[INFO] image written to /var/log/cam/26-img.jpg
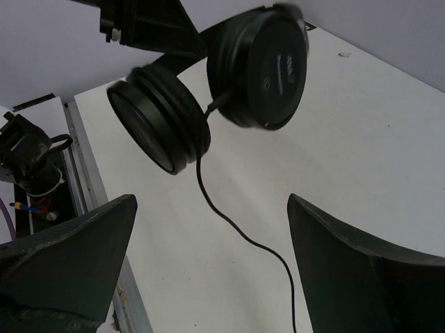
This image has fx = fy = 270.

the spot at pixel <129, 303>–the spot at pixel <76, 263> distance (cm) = 33.2
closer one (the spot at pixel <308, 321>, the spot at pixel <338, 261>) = spot at pixel <338, 261>
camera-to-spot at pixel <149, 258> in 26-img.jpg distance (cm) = 40.9
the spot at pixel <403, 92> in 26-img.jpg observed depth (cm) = 58.2
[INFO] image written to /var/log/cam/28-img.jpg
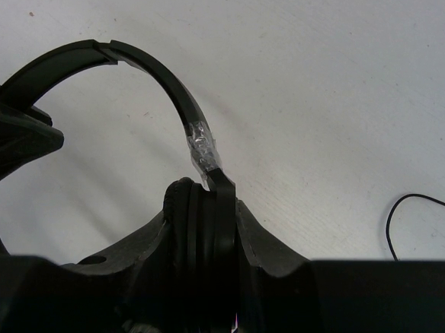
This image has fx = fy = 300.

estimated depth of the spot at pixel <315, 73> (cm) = 31.1
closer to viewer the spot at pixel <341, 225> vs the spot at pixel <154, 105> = spot at pixel <341, 225>
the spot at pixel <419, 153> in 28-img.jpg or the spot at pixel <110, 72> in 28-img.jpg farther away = spot at pixel <110, 72> in 28-img.jpg
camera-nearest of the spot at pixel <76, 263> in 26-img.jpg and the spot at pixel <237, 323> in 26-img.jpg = spot at pixel <76, 263> in 26-img.jpg
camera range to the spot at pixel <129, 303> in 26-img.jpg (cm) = 37.2
